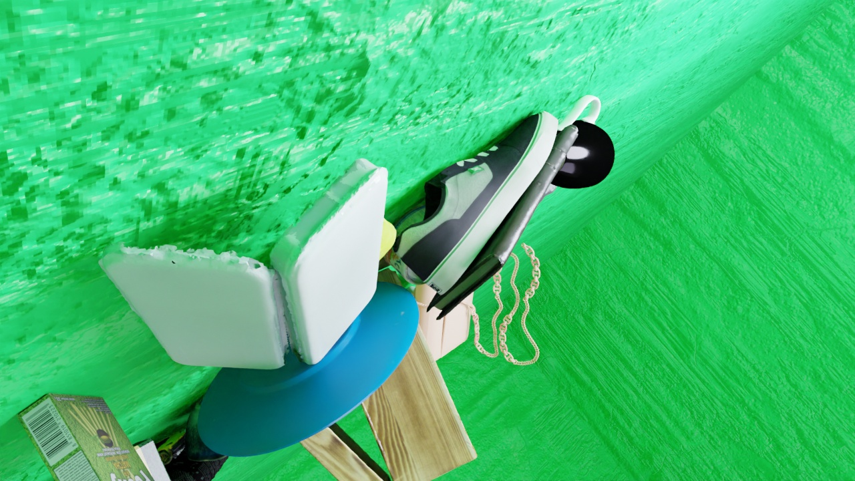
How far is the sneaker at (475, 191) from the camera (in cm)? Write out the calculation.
Opposite edges: (543, 111), (415, 283)
True size across the view ≈ 21.7 cm
Size in the image = √((543 − 415)² + (283 − 111)²) = 214 px
Focal length ≈ 610 px
Distance = focal length × true size ÷ size in the image = 610 × 21.7 ÷ 214 = 61.9 cm
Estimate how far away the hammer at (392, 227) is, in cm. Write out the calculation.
Opposite edges: (378, 268), (555, 187)
True size across the view ≈ 25.3 cm
Size in the image = √((555 − 378)² + (268 − 187)²) = 195 px
Distance = focal length × true size ÷ size in the image = 610 × 25.3 ÷ 195 = 79.1 cm
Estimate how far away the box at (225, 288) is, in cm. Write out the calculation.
Opposite edges: (105, 272), (387, 170)
True size across the view ≈ 20.5 cm
Size in the image = √((387 − 105)² + (272 − 170)²) = 300 px
Distance = focal length × true size ÷ size in the image = 610 × 20.5 ÷ 300 = 41.7 cm
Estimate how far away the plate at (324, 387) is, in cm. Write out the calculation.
Opposite edges: (199, 437), (418, 317)
True size across the view ≈ 22.8 cm
Size in the image = √((418 − 199)² + (437 − 317)²) = 250 px
Distance = focal length × true size ÷ size in the image = 610 × 22.8 ÷ 250 = 55.6 cm
